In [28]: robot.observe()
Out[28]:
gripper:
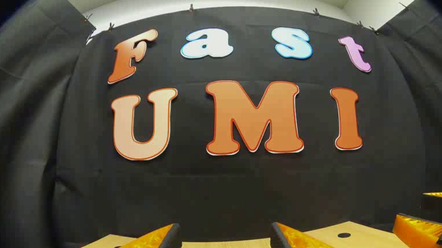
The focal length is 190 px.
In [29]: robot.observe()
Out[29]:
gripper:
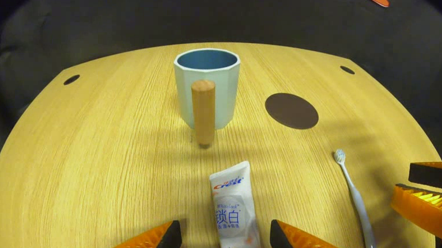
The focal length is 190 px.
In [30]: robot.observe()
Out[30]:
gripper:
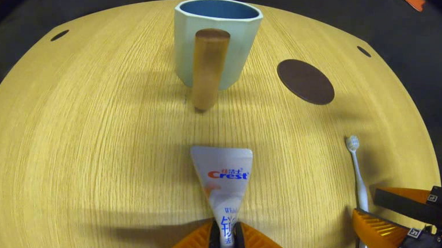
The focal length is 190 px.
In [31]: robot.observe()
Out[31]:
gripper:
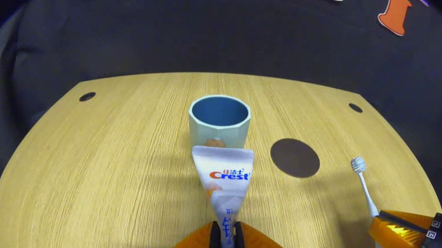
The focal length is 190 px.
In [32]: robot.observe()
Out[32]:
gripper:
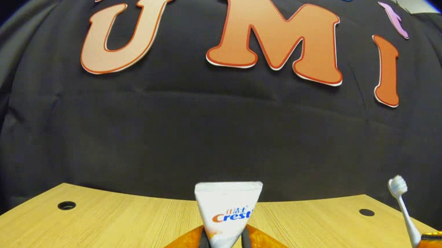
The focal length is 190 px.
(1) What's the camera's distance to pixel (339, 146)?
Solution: 0.502m
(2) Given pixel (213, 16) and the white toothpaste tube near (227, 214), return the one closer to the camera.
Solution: the white toothpaste tube near (227, 214)
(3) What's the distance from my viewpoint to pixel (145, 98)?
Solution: 0.462m
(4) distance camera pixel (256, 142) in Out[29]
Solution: 0.234m
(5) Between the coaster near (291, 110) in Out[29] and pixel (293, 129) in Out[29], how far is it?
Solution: 0.045m
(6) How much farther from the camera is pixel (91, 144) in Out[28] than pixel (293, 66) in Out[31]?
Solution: 0.116m
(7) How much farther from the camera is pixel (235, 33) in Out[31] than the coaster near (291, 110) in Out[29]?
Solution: 0.212m
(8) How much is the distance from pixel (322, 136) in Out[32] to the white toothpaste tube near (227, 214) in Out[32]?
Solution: 0.504m
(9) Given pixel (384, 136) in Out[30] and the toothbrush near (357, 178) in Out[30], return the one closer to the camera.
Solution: the toothbrush near (357, 178) in Out[30]
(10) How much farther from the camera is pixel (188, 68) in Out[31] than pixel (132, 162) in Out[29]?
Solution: 0.381m
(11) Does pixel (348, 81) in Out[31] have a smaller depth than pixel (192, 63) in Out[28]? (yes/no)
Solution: yes
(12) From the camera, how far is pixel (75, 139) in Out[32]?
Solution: 0.458m
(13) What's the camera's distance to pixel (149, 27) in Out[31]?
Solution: 0.459m
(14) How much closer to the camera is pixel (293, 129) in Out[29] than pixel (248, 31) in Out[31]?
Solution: 0.234m
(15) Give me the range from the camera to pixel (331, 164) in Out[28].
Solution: 0.657m
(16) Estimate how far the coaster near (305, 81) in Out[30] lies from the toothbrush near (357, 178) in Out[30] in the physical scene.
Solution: 0.158m
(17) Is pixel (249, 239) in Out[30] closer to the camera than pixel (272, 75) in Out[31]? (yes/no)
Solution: yes
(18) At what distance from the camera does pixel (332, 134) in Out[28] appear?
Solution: 0.690m
